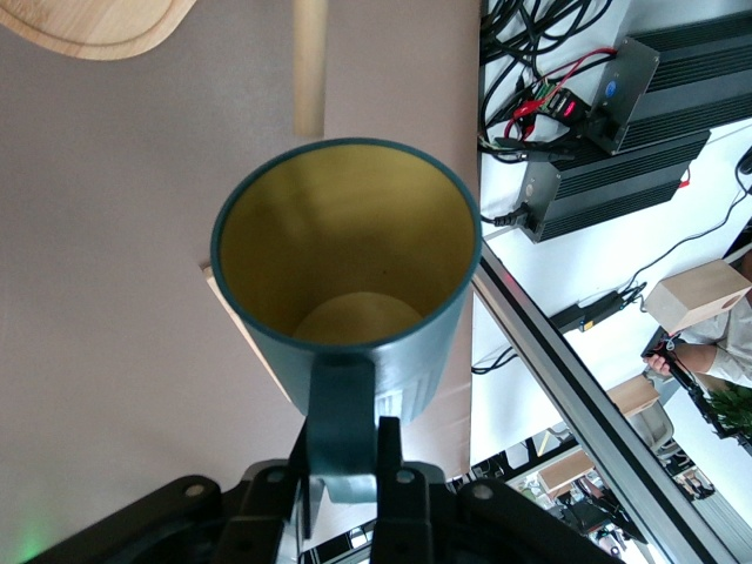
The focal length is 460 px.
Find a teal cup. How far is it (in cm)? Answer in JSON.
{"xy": [346, 243], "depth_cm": 19.7}
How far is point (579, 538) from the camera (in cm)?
9.3
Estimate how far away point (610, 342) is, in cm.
122.0
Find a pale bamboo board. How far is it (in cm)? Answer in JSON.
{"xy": [100, 29], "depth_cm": 30.0}
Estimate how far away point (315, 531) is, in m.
1.281
